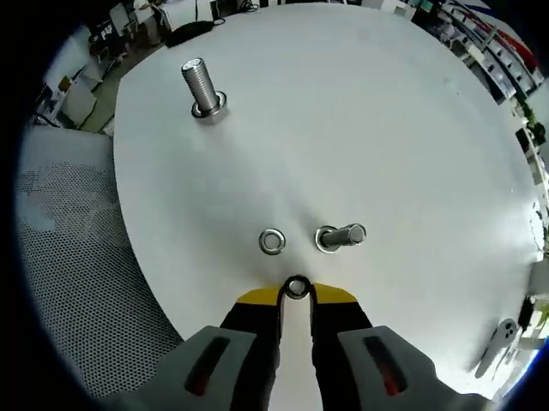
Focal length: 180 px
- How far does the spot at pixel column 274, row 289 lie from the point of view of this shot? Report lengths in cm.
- 9.8 cm
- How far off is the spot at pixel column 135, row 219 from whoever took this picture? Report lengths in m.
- 0.129 m
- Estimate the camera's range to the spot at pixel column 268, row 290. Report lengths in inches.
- 3.8 in
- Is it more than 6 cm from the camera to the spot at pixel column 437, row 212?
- Yes
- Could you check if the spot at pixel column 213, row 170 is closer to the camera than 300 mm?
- Yes
